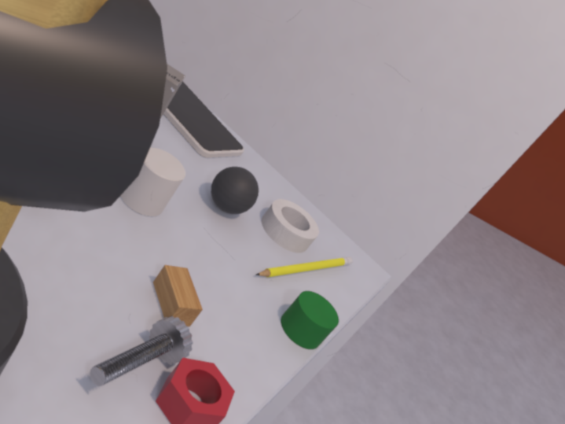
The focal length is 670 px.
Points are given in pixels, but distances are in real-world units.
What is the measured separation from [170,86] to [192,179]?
0.289 feet

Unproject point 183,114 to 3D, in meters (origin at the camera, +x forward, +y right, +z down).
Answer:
(0.679, -0.101, -0.099)

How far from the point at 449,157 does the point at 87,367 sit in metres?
0.702

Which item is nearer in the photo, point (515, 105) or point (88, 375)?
point (88, 375)

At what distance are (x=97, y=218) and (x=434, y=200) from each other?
0.618 meters

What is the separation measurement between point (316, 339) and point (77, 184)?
29.4 centimetres

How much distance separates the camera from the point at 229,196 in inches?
22.57

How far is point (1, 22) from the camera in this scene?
0.216m

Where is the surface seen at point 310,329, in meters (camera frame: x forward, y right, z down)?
(0.506, 0.021, 0.089)

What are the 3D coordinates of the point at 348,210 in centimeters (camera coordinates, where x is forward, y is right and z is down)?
(105.8, 10.4, -0.2)

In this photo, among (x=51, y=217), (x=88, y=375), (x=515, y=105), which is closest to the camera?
(x=88, y=375)

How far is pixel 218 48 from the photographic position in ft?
3.605

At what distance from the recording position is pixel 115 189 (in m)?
0.274

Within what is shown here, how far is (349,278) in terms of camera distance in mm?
637

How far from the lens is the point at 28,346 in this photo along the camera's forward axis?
374 mm

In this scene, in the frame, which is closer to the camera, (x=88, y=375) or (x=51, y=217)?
(x=88, y=375)

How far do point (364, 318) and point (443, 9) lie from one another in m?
0.490

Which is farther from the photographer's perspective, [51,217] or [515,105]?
[515,105]

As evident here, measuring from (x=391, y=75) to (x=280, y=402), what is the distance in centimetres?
60.8

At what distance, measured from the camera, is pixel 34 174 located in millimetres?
246

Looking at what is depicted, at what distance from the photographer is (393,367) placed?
7.686 feet

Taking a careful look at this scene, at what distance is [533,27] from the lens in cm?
88.1

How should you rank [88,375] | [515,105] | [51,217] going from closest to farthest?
[88,375] < [51,217] < [515,105]
